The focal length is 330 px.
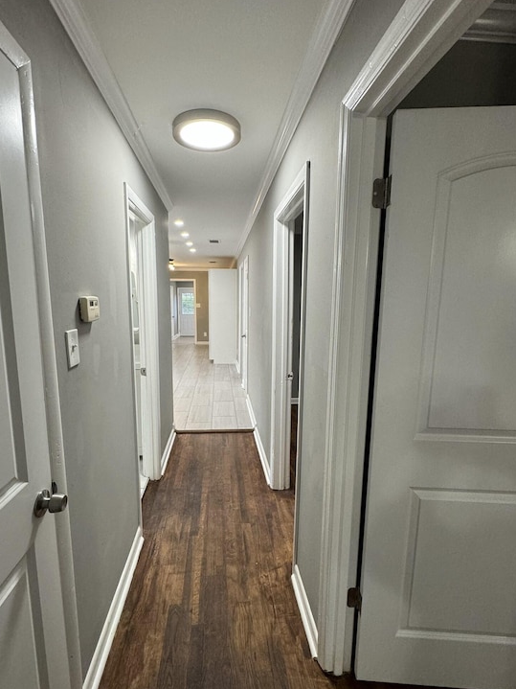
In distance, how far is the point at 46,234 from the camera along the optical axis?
926 mm

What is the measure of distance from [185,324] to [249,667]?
13.6m

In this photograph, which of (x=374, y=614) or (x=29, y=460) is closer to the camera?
(x=29, y=460)

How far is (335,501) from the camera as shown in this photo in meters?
1.20

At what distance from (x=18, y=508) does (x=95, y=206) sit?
1.10m

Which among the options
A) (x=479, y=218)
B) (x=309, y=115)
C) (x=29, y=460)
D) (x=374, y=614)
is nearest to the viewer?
(x=29, y=460)

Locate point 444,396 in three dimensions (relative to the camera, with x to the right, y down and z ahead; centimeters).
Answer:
(61, 17, 112)

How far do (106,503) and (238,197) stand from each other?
2.75 metres

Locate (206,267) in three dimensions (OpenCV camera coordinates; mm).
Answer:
(-1394, -2014, 8819)

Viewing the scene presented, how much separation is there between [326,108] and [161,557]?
7.63 ft

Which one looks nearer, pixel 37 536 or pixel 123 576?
pixel 37 536

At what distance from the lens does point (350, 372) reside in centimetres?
113

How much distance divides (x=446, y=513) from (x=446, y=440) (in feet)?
0.88

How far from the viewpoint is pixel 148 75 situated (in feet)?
4.49

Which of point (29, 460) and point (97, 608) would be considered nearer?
point (29, 460)

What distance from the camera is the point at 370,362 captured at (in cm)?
114

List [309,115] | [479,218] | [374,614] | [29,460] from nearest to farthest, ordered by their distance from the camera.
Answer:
[29,460] → [479,218] → [374,614] → [309,115]

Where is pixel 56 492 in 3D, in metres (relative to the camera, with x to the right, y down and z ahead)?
(-0.59, 0.43, 0.94)

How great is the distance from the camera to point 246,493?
2.52 metres

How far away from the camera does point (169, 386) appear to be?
135 inches

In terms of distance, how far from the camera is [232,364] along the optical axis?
738 cm

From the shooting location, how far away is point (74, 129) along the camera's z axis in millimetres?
1124

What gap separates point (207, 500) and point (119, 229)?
75.2 inches
